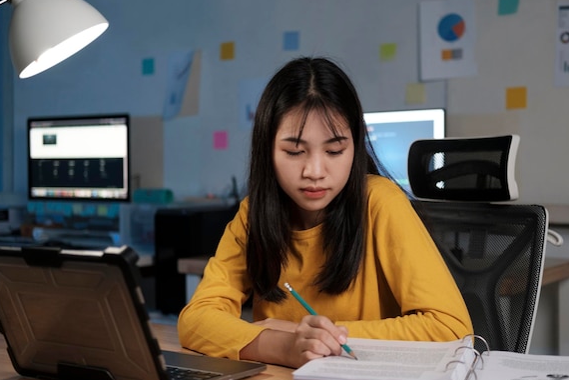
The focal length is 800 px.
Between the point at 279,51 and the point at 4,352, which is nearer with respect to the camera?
the point at 4,352

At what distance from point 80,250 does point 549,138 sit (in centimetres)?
210

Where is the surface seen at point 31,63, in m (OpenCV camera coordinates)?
(-0.34, -0.17, 1.09)

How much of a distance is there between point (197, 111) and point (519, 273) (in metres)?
2.18

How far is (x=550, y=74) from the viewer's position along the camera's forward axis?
8.68ft

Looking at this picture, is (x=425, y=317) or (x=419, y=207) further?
(x=419, y=207)

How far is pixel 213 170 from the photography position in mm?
3396

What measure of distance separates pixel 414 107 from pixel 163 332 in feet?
5.64

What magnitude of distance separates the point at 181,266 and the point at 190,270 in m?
0.04

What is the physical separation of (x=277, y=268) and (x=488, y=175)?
0.49 m

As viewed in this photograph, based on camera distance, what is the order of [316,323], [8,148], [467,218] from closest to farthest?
1. [316,323]
2. [467,218]
3. [8,148]

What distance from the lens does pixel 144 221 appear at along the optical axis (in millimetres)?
3341

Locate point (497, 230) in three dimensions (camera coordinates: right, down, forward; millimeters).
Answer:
(406, 77, 1533)

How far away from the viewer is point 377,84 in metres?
2.96

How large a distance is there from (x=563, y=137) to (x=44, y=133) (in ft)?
7.33

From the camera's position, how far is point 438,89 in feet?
9.30

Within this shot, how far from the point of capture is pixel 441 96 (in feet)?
9.28

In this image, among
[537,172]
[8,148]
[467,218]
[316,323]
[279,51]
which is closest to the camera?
[316,323]

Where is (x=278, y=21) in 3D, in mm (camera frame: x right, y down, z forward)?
(-26, -674, 3223)

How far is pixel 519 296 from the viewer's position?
1459mm

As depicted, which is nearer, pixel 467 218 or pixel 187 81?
pixel 467 218

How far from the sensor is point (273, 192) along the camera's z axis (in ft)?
4.59

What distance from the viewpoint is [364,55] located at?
299 centimetres
